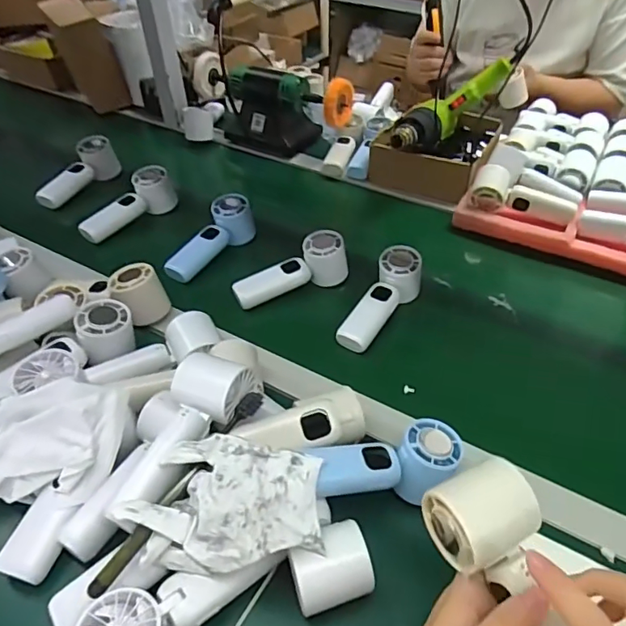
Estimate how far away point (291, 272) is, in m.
0.644
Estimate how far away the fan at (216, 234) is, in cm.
72.1
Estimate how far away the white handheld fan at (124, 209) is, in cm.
76.3
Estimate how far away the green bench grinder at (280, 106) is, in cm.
91.7
